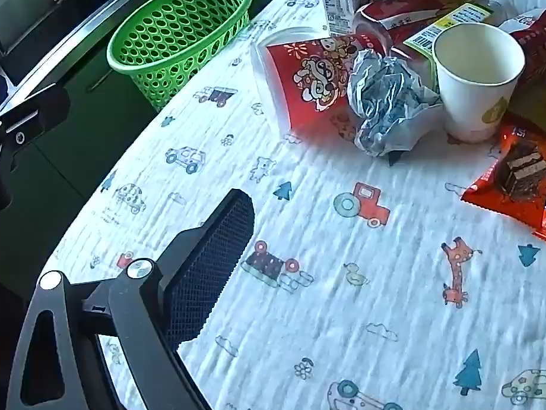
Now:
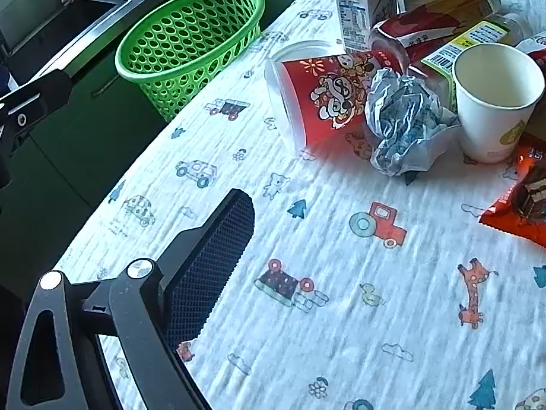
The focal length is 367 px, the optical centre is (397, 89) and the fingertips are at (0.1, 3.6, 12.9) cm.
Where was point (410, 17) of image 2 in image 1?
[394, 0]
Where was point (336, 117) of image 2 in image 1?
[320, 99]
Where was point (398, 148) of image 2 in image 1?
[380, 128]
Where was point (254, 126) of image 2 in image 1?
[242, 112]
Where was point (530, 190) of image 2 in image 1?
[513, 167]
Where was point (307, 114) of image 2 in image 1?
[290, 96]
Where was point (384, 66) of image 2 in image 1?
[366, 47]
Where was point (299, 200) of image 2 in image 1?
[285, 182]
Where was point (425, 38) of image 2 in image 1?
[408, 20]
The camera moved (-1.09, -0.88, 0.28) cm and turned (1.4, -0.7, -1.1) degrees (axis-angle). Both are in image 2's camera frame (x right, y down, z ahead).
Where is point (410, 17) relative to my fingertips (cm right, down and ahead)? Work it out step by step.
Match in image 1: (394, 0)
Lens distortion: too large to triangulate
Estimated depth ≈ 36.4 cm
Right of the camera ≈ 1.3 cm
Down from the camera ≈ -7.3 cm
From the fingertips = (right, down, depth) - fingertips = (1.3, -7.3, 36.4) - (0.1, 3.6, 12.9) = (1.2, -10.9, 23.5) cm
Between the fingers? no
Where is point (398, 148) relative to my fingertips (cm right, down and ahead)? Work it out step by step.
Match in image 1: (380, 128)
Lens distortion: small
Without the rotation = (380, 128) rotated by (-1.4, 0.7, 1.1) degrees = (384, 137)
Parallax in x = 384 - 398 = -14 px
Pixels from centre = 384 - 397 = -13 px
Depth = (focal length × move right - pixels from centre × move ahead) / parallax = (367 × (-1.09) - (-13) × 0.28) / (-14) = (-400.03 - (-3.64)) / (-14) = -396.39 / (-14) = 28.3 cm
Right of the camera = (x - centre x) × depth / focal length = (398 - 397) × 28.3 / 367 = 0.1 cm
Down from the camera = (y - centre y) × depth / focal length = (148 - 89) × 28.3 / 367 = 4.5 cm
From the fingertips = (right, down, depth) - fingertips = (0.1, 4.5, 28.3) - (0.1, 3.6, 12.9) = (0.0, 0.9, 15.4) cm
Between the fingers? no
